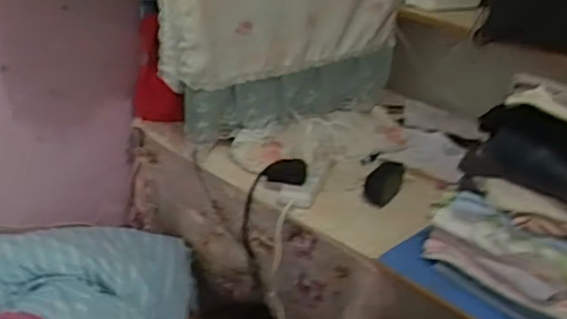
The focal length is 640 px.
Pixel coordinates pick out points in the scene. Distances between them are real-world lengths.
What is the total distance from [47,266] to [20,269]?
57 millimetres

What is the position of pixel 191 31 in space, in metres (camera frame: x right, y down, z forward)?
(-0.188, -0.258, 1.314)

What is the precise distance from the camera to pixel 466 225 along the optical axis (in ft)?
3.69

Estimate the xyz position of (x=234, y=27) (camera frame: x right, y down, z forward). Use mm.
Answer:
(-108, -284, 1413)

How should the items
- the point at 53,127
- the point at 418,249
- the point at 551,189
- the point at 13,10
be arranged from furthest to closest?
the point at 53,127 > the point at 13,10 > the point at 418,249 > the point at 551,189

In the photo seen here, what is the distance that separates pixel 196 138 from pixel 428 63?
730mm

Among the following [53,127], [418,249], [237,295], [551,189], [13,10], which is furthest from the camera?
[237,295]

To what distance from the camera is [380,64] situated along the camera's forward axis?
1.75 m

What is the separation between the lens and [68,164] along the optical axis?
1.63 m

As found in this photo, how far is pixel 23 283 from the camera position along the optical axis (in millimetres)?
1312

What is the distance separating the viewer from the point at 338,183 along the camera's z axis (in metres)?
1.47

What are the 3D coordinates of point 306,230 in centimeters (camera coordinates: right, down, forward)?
(4.9, 15.1, 135.3)

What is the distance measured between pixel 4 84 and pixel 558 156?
1.14m

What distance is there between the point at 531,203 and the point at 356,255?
34.6cm

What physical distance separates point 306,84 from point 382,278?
0.57 m

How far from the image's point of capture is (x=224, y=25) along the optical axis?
1392 mm

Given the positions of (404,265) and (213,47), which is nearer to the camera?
(404,265)

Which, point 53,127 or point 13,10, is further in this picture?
point 53,127

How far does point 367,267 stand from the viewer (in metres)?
1.25

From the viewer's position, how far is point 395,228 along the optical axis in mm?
1393

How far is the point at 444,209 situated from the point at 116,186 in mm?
948

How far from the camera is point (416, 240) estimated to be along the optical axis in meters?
1.23
